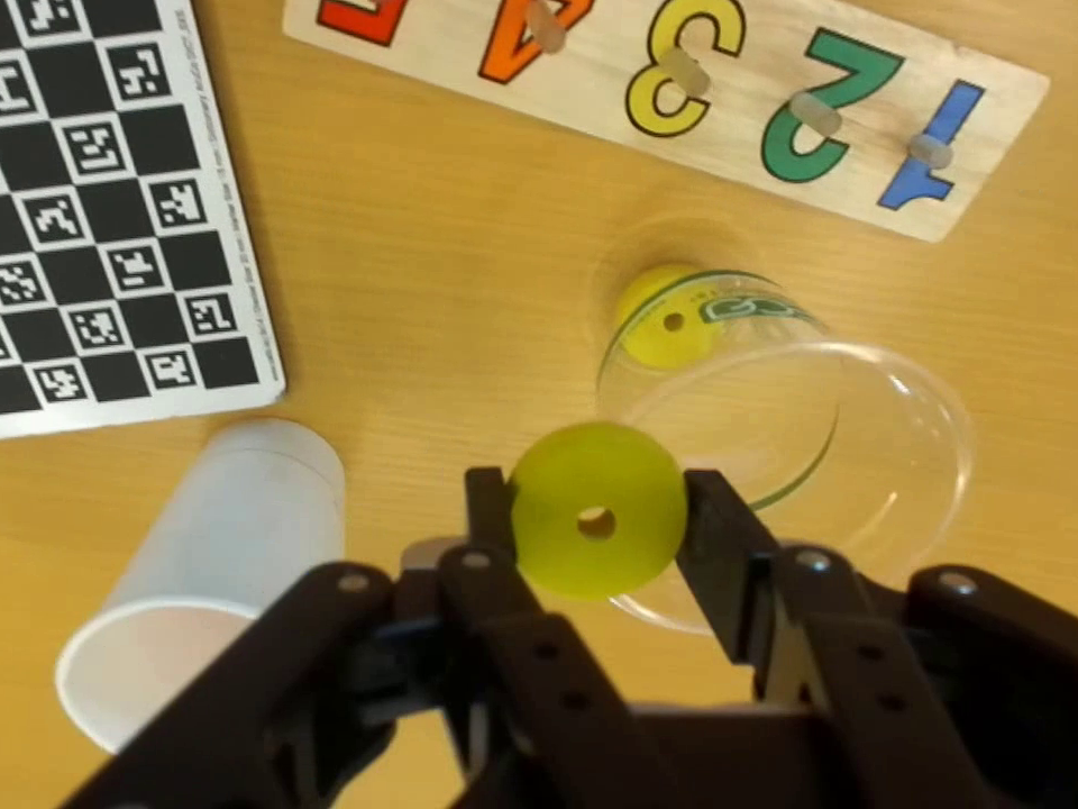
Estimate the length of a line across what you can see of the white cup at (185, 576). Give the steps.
Real size ≈ 12.6 cm
Edges: (56, 688), (334, 449)
Size in the image = √((334 − 56)² + (688 − 449)²) = 367 px
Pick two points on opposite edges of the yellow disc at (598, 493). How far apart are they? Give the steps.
Real size ≈ 3.7 cm
Edges: (596, 421), (601, 599)
Size in the image = √((601 − 596)² + (599 − 421)²) = 178 px
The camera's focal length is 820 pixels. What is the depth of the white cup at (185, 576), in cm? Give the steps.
Distance from the camera = focal length × real size ÷ size in the image = 820 × 12.6 ÷ 367 = 28.2 cm
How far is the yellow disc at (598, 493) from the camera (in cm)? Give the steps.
Distance from the camera = focal length × real size ÷ size in the image = 820 × 3.7 ÷ 178 = 17.0 cm
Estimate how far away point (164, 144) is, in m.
0.25
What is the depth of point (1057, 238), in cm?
27.6
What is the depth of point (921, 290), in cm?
28.8
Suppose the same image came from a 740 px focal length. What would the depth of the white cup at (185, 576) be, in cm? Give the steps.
Distance from the camera = focal length × real size ÷ size in the image = 740 × 12.6 ÷ 367 = 25.4 cm
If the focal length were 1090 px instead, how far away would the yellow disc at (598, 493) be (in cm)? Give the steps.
Distance from the camera = focal length × real size ÷ size in the image = 1090 × 3.7 ÷ 178 = 22.7 cm
